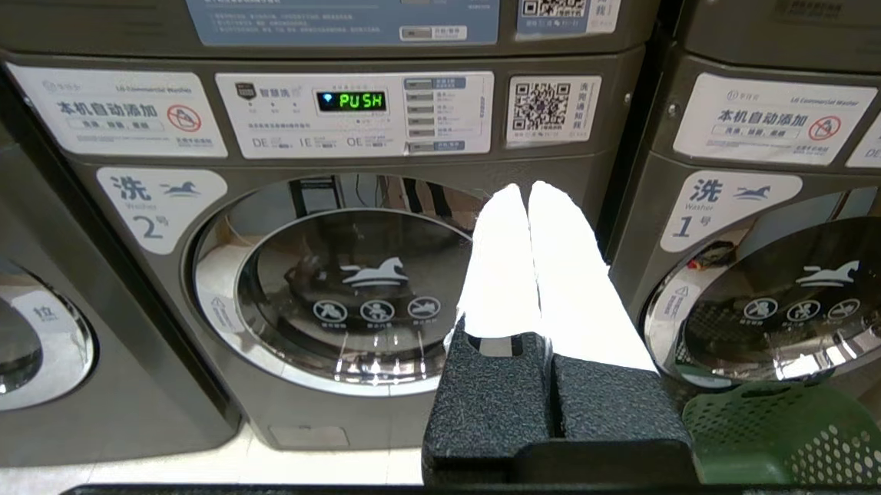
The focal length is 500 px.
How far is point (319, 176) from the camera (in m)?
0.592
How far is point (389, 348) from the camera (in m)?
0.869
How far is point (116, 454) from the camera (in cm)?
109.3
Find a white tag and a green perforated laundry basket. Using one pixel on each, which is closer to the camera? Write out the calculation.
White tag: pixel (768, 121), depth: about 56.0 cm
Green perforated laundry basket: pixel (778, 432), depth: about 113.3 cm
Compare the depths: 56.0 < 113.3
Answer: white tag
